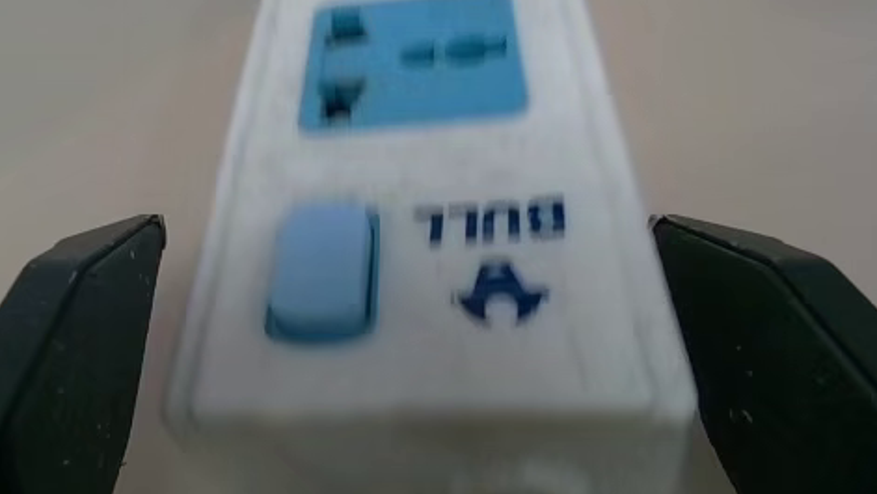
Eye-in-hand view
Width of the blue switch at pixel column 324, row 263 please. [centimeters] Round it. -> 1 centimeter
